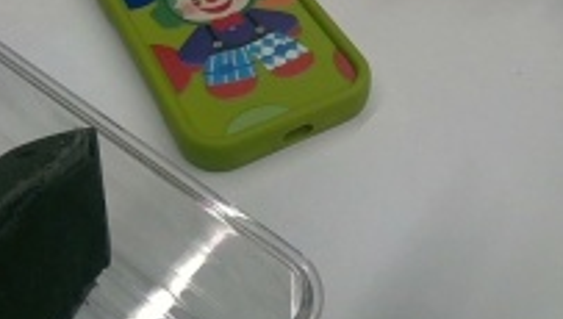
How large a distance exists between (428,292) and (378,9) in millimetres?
131

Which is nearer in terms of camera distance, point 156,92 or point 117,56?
point 156,92

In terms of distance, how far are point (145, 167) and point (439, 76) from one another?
12.0 centimetres

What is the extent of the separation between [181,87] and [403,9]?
0.11 m

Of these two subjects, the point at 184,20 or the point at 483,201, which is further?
the point at 184,20

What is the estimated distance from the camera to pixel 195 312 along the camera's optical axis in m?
0.18

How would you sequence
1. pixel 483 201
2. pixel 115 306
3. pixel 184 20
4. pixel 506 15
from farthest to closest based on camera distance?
pixel 506 15, pixel 184 20, pixel 483 201, pixel 115 306

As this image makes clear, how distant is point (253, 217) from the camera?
0.20m

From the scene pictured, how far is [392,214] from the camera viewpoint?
0.20 meters

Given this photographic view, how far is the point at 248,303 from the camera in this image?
18.6 cm

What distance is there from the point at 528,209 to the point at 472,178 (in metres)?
0.02

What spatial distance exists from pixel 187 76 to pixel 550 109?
0.14m

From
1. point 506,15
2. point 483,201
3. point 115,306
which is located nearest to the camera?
point 115,306

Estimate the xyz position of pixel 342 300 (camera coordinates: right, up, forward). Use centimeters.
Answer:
(1.9, -4.3, 18.7)

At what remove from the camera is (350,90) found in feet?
0.71

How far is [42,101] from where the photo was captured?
228mm

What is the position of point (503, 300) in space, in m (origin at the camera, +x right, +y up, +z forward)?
(0.070, -0.045, 0.187)

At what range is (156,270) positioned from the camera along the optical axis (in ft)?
0.63

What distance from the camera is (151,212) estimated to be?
0.665ft

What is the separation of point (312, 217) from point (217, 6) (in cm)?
9.8

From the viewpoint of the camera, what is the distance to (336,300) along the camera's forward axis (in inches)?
7.36

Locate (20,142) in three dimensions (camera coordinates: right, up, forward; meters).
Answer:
(-0.089, 0.006, 0.218)
